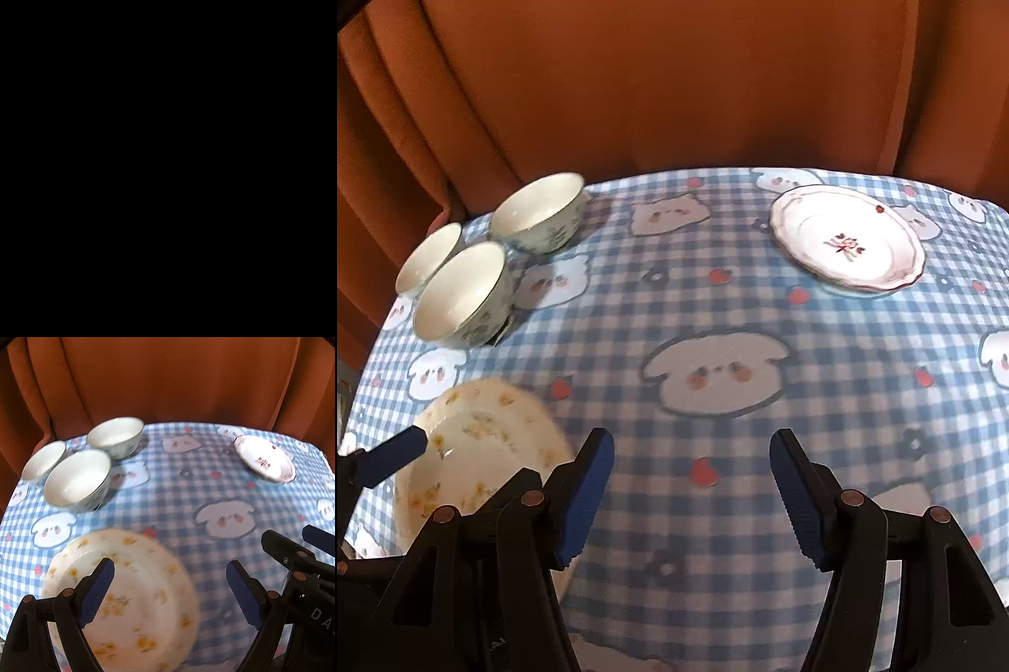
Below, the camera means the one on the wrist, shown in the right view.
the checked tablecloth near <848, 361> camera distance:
9 inches
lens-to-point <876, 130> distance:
12 inches
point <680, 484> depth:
8 inches
